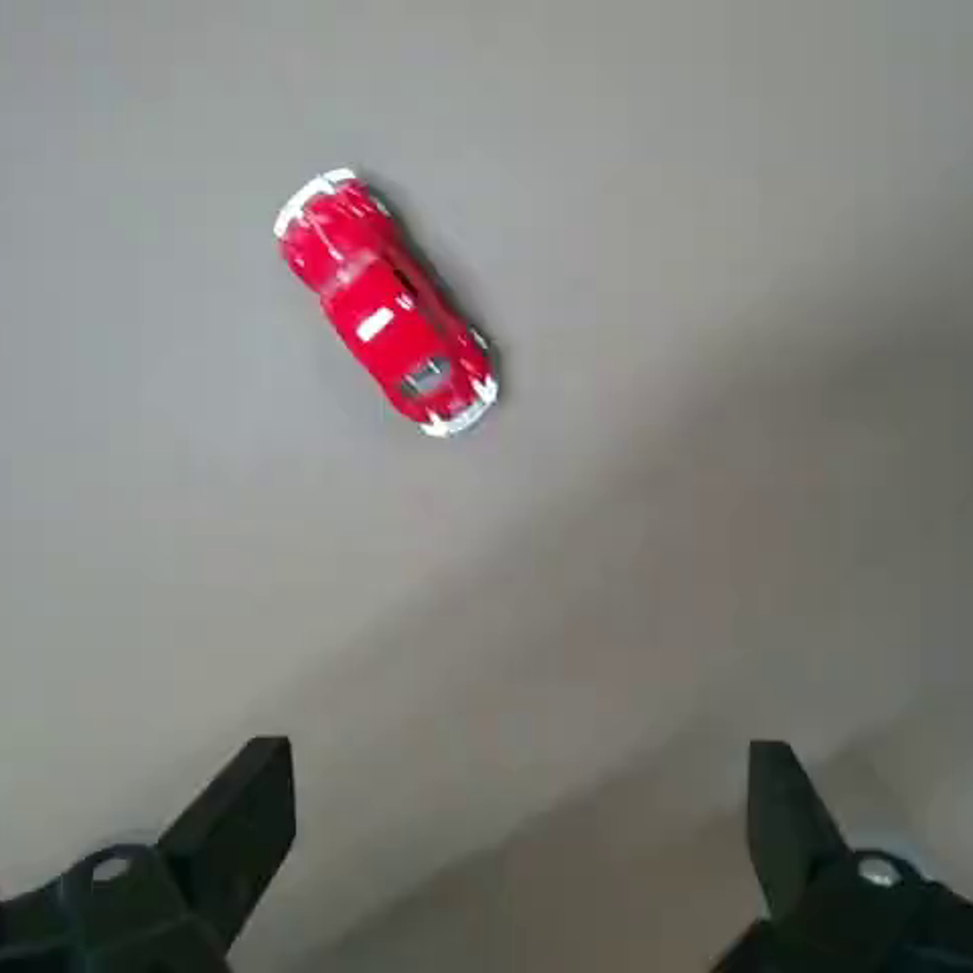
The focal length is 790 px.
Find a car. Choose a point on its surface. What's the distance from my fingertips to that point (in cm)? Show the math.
Where the fingertips would meet: at (525, 753), depth ≈ 15.6 cm
Car: at (384, 305), depth ≈ 31.1 cm
Forward = object depth - fingertip depth = 31.1 - 15.6 = 15.5 cm
Right of the fingertips ≈ -6.4 cm
Down from the fingertips ≈ -12.7 cm
Total distance = sqrt(forward^2 + right^2 + down^2) = sqrt(15.5^2 + (-6.4)^2 + (-12.7)^2) = 21.0 cm
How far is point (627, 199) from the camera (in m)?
0.322
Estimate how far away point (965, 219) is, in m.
0.313
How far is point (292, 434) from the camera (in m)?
0.360
